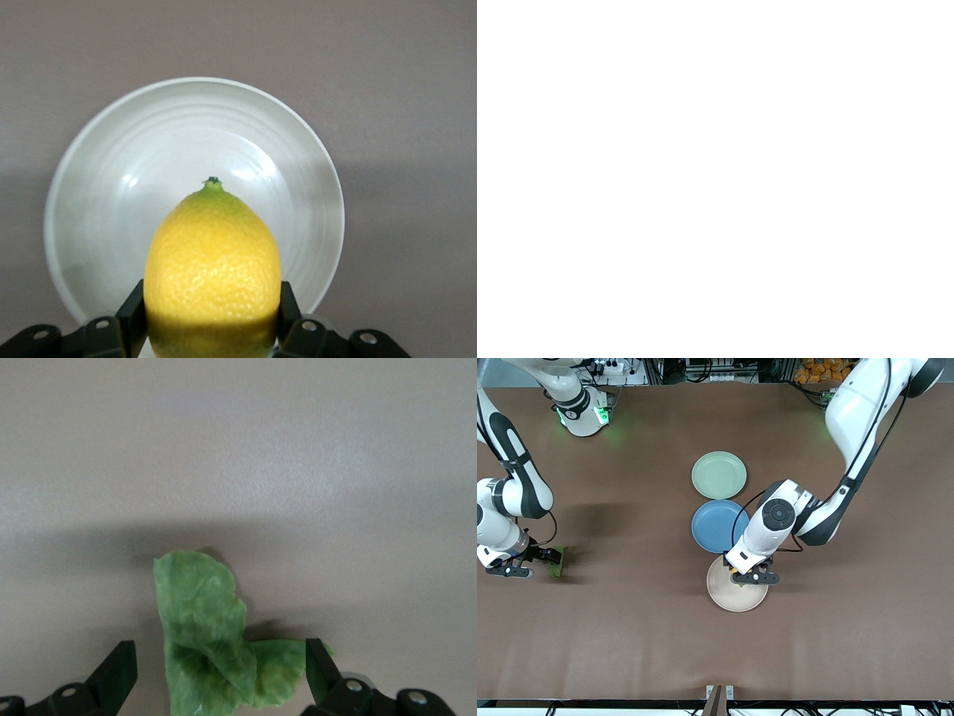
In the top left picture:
As seen in the photo, which lies farther from the camera: the yellow lemon at column 213, row 280 or point column 147, row 236? point column 147, row 236
Point column 455, row 155 is how far from the camera? approximately 0.269 m
I want to know how far point column 148, row 112 is from the camera. approximately 0.201 m
I want to know how far the yellow lemon at column 213, row 280 is from point column 337, row 188. approximately 0.137 m
